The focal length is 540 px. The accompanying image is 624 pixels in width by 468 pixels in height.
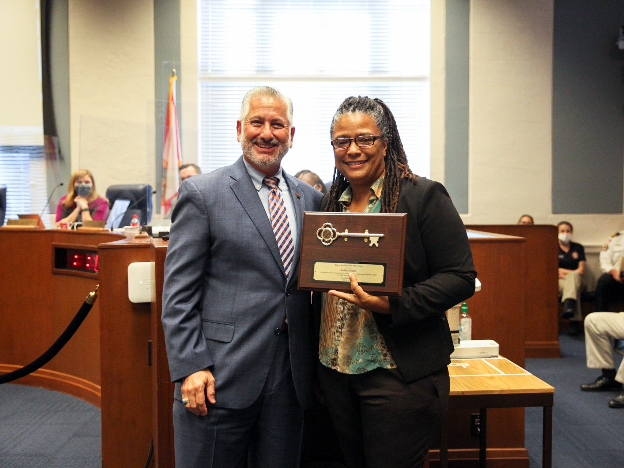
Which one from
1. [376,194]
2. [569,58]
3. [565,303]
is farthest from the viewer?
[569,58]

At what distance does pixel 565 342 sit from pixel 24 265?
5.05 metres

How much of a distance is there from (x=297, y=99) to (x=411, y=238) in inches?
243

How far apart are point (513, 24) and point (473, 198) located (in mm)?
2305

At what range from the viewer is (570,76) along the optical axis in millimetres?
7051

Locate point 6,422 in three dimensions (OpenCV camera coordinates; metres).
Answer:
(-1.91, 1.18, 3.43)

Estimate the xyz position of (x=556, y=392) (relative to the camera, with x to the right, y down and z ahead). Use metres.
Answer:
(1.80, 1.16, 3.94)

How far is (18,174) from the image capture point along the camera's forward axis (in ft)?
23.4

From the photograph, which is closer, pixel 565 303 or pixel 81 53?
pixel 565 303

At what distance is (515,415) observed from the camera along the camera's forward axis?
8.74 ft

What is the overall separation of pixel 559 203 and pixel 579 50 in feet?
6.64

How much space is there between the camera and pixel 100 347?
2454mm

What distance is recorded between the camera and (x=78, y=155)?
7.14 meters

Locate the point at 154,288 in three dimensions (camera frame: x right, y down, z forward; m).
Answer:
(-0.59, 0.20, 2.04)

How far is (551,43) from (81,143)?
608 centimetres

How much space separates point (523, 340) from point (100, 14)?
262 inches

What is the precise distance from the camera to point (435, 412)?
1413mm

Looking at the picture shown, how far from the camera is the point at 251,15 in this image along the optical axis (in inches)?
284

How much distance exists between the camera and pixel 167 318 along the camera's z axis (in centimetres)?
148

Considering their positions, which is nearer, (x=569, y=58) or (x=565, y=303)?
(x=565, y=303)

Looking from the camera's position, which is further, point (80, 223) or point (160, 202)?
point (160, 202)

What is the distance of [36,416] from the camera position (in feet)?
11.5

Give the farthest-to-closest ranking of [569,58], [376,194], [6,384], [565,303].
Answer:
1. [569,58]
2. [565,303]
3. [6,384]
4. [376,194]
